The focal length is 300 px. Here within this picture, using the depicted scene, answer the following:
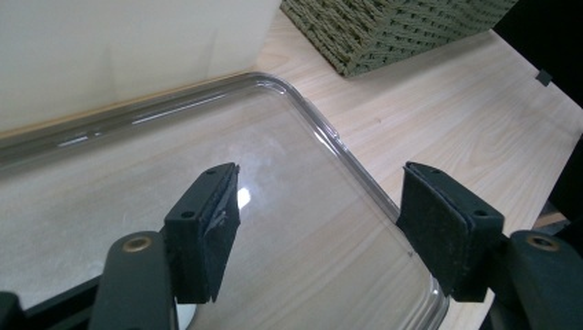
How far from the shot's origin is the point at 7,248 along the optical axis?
0.405ft

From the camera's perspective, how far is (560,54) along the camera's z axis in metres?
0.48

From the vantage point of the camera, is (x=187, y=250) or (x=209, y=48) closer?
(x=187, y=250)

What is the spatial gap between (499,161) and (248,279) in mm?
275

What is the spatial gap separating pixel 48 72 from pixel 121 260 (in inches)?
4.54

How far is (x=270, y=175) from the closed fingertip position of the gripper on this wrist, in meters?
0.08

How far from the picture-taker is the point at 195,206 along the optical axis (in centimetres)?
7.3

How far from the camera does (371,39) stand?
0.24 m

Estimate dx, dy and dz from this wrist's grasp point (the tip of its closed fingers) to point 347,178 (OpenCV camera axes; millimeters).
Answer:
(29, 2, 96)

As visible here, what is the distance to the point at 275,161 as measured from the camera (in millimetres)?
195

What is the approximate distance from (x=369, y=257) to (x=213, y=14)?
16.5 cm

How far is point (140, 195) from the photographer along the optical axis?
0.503 feet

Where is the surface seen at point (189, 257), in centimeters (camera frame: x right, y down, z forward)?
(-2.4, 2.1, 6.8)

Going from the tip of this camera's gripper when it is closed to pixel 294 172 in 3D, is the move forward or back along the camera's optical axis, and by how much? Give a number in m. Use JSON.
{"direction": "forward", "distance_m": 0.082}

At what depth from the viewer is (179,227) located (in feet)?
0.22

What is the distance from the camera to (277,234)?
0.555 ft

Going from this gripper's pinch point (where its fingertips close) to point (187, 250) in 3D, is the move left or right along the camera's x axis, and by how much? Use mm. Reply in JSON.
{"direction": "left", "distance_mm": 33}

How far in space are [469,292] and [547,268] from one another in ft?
0.07

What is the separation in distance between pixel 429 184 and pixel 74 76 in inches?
6.21

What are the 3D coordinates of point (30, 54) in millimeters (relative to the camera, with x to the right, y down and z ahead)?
(-104, -44, 118)

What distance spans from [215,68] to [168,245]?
156 mm

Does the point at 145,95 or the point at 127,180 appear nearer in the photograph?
the point at 127,180

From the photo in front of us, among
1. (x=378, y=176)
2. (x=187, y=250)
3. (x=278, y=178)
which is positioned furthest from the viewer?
(x=378, y=176)

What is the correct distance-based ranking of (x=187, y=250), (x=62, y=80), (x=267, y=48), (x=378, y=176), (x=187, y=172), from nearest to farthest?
1. (x=187, y=250)
2. (x=62, y=80)
3. (x=187, y=172)
4. (x=378, y=176)
5. (x=267, y=48)

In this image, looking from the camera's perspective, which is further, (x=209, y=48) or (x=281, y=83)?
(x=281, y=83)

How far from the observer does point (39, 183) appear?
0.457 ft

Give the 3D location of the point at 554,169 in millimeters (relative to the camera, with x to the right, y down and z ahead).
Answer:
(288, 5, 324)
